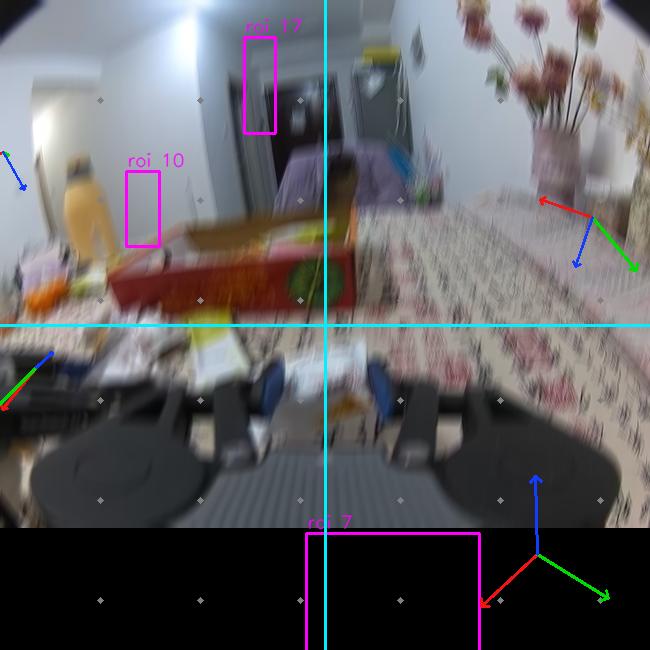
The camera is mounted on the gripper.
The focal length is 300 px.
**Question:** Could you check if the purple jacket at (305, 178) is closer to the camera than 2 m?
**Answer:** yes

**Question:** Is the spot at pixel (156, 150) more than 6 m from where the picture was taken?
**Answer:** no

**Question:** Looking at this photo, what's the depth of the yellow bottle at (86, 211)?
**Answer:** 0.58 m

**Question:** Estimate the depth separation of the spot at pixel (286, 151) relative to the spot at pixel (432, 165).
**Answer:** 2.38 m

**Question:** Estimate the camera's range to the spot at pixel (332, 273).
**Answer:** 0.30 m

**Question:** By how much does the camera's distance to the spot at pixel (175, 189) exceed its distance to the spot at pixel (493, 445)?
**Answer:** 2.63 m

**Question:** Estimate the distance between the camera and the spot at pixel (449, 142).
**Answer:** 1.63 m

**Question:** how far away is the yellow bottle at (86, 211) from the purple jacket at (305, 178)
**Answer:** 0.91 m

